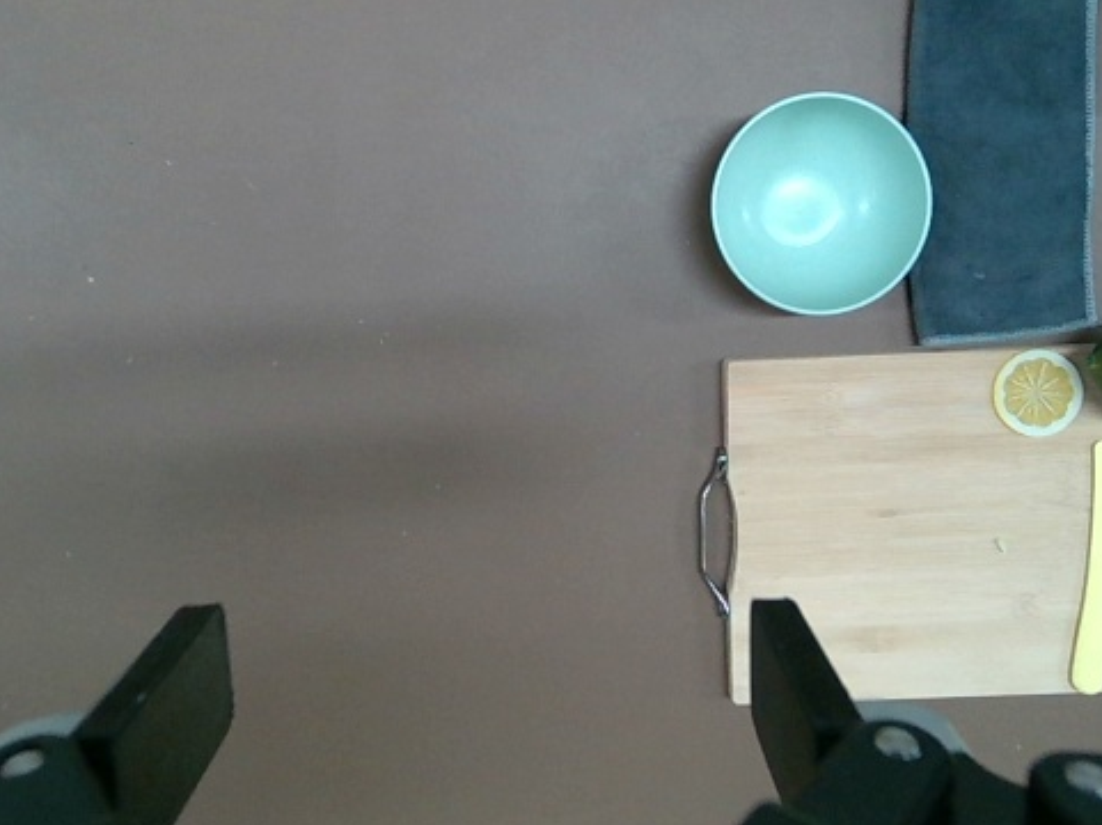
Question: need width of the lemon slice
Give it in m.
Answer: 0.059m.

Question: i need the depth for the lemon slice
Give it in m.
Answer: 0.578m.

